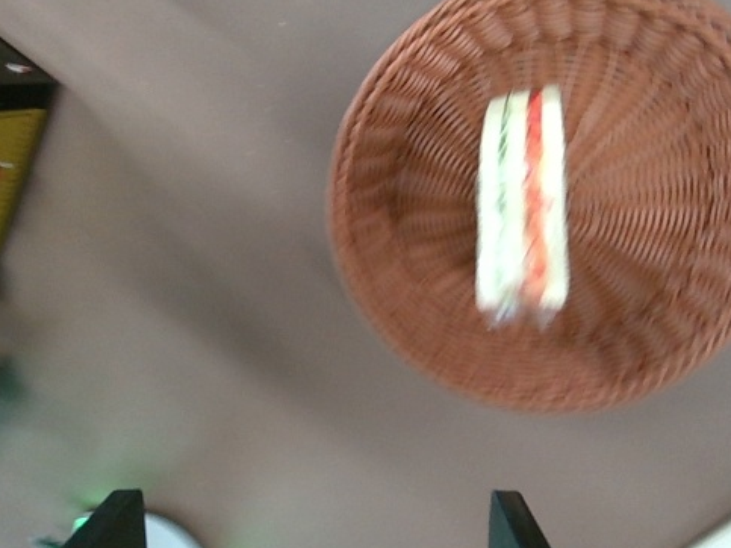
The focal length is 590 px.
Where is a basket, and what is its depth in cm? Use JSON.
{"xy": [683, 135], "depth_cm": 38.8}
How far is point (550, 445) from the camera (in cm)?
51.0
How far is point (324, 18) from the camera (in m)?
0.427
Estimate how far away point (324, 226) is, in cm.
48.6
